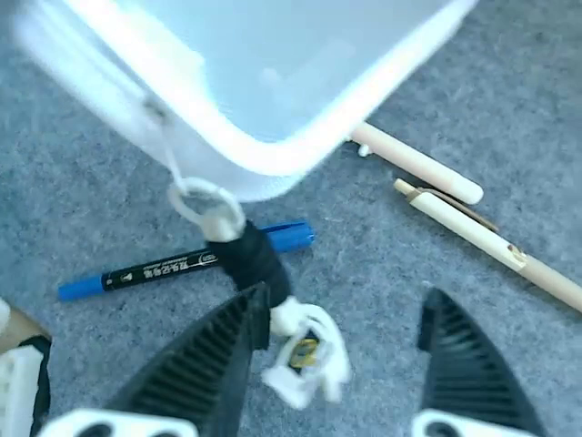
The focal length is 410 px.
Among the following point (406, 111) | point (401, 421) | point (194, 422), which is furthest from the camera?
point (406, 111)

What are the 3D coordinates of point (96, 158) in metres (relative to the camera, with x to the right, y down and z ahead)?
(-0.115, -0.034, 0.232)

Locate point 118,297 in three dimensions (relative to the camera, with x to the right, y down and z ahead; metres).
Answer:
(-0.097, 0.042, 0.219)

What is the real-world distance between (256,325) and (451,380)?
0.174 feet

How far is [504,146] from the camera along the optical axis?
224 mm

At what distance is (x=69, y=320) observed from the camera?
0.716 feet

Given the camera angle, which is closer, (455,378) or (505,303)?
(455,378)

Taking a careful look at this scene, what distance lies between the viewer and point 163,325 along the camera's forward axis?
0.708 feet

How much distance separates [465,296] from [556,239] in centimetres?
5.6

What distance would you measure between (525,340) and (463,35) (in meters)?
0.170

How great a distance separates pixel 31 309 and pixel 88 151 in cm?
9.0

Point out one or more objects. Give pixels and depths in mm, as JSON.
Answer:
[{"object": "blue pen", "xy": [183, 264], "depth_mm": 212}]

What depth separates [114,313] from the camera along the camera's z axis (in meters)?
0.218

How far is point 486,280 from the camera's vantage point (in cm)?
21.2

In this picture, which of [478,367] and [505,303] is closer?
[478,367]

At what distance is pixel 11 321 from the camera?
0.722 ft

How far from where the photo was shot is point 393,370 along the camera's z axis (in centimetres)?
20.7

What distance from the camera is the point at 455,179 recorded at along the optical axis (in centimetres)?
21.1
